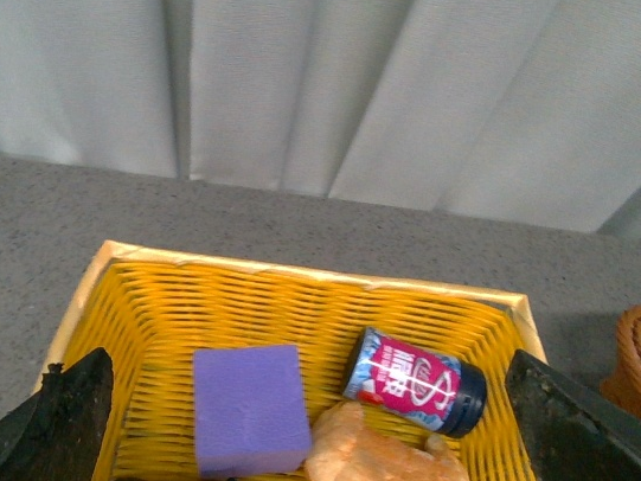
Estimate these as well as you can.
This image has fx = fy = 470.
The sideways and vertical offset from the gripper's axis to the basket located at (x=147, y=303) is 8.6 cm left and 10.4 cm down.
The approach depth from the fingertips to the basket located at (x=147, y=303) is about 18.7 cm.
